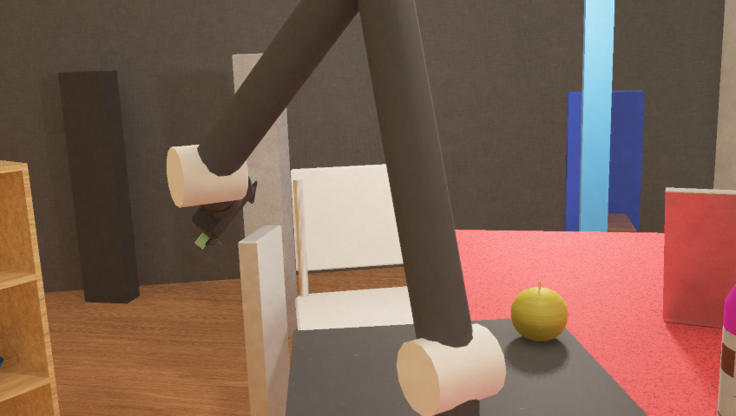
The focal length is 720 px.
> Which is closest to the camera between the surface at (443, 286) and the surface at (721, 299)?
surface at (443, 286)
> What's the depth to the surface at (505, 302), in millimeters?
1026
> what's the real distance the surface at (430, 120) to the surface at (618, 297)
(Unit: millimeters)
604
